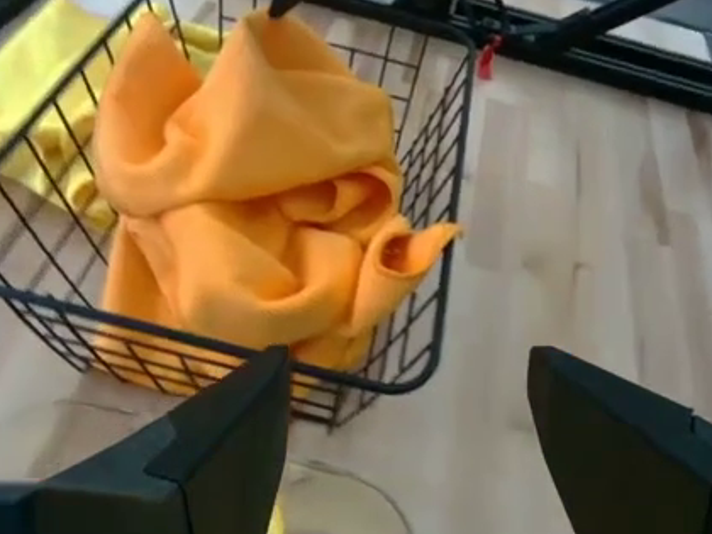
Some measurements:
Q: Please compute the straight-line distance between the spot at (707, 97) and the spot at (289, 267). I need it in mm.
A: 535 mm.
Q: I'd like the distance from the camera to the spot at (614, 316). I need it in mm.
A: 412 mm.
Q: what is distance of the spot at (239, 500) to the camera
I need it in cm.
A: 7.4 cm.
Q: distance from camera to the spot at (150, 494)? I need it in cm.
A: 5.3 cm.
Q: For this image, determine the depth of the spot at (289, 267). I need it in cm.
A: 30.7 cm.
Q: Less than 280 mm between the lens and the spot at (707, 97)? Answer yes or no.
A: No.
